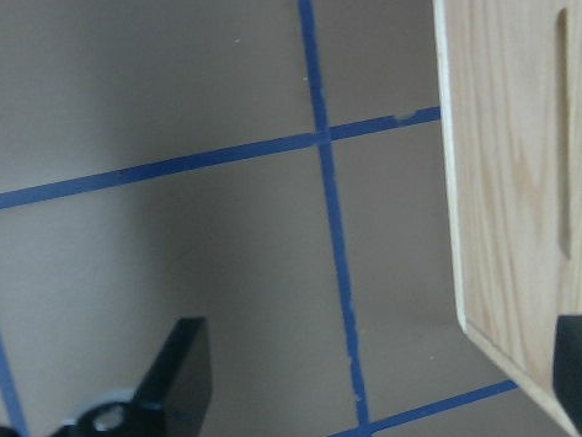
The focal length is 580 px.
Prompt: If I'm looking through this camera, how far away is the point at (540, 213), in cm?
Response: roughly 31.4 cm

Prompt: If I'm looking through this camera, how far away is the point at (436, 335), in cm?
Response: roughly 46.3 cm

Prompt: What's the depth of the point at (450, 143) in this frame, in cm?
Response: roughly 41.6 cm

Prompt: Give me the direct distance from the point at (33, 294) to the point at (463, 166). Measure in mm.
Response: roughly 308 mm

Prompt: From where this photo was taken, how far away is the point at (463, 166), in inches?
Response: roughly 15.8 in

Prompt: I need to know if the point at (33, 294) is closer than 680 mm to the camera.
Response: yes

